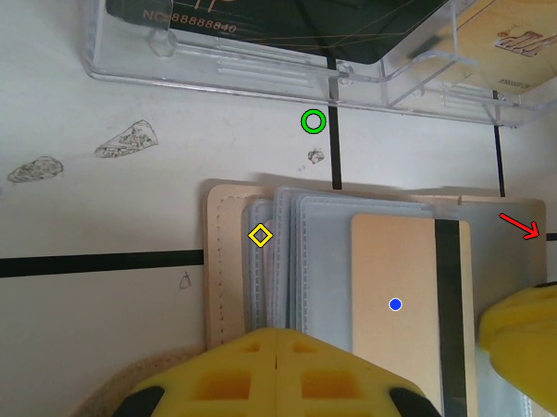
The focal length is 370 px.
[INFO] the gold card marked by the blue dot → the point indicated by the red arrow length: 11.0 centimetres.
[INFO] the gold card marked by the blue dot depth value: 11.0 centimetres.
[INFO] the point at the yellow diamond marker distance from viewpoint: 10.1 centimetres.
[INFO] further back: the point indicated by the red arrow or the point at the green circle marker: The point indicated by the red arrow.
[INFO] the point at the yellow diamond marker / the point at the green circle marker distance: 4.3 centimetres.
